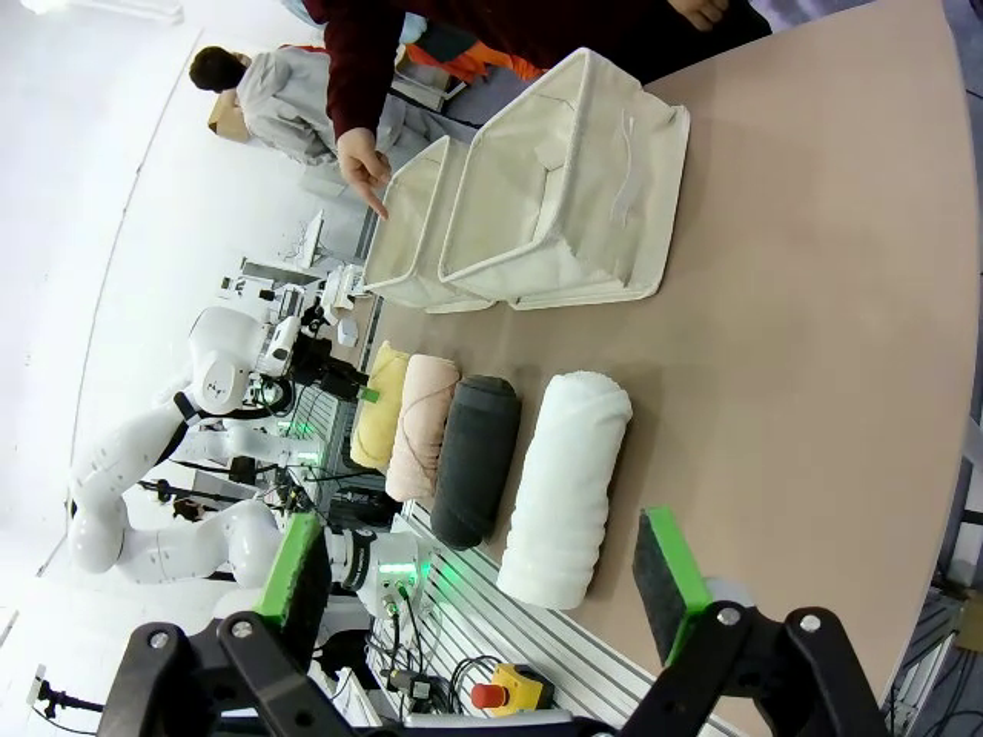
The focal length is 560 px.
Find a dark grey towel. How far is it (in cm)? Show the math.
Pixel: (483, 421)
Opposite edges: (457, 549), (492, 377)
Apparent span = √((492 − 457)² + (549 − 377)²) = 176 px
Real span ≈ 20.9 cm
Depth = focal length × real span ÷ apparent span = 560 × 20.9 ÷ 176 = 66.5 cm
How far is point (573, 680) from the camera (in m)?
0.673
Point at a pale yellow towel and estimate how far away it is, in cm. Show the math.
Pixel: (374, 436)
Opposite edges: (367, 467), (392, 348)
Apparent span = √((392 − 367)² + (467 − 348)²) = 122 px
Real span ≈ 21.7 cm
Depth = focal length × real span ÷ apparent span = 560 × 21.7 ÷ 122 = 99.6 cm
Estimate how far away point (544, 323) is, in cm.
67.7
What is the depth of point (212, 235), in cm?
453.0
